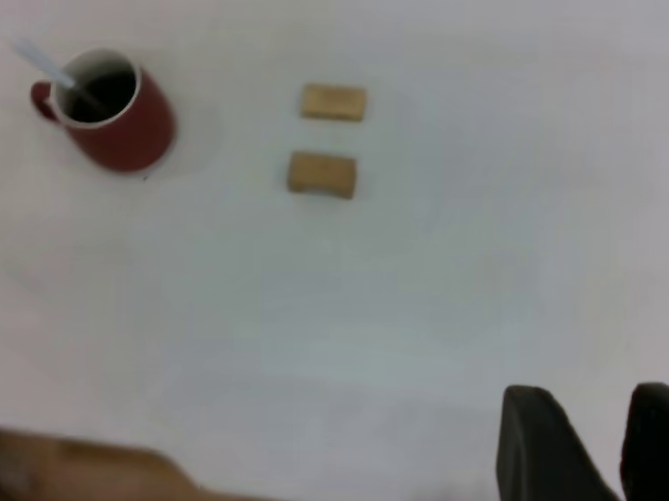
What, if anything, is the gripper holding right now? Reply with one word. Nothing
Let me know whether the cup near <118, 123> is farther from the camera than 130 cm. no
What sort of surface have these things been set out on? They are on a smooth, pale, mostly bare surface.
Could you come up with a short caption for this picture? Red mug and two small wooden blocks
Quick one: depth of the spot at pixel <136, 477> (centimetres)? 53.9
